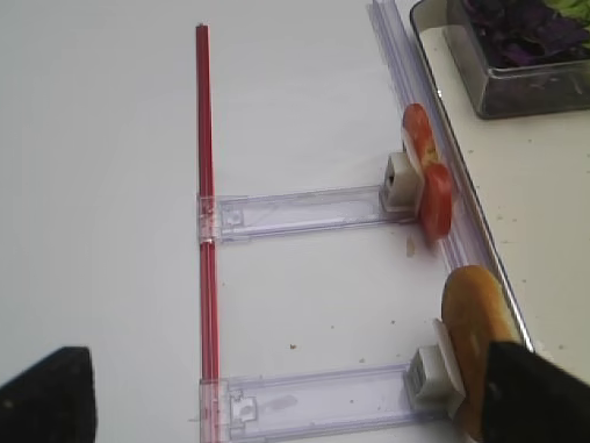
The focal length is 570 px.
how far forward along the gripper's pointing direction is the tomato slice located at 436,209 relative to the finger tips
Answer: Roughly 23.3 centimeters.
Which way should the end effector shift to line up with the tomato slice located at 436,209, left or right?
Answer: Right, that's it.
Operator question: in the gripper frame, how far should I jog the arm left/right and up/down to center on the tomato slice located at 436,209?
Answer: Shift 9.4 centimeters to the right and 3.4 centimeters down.
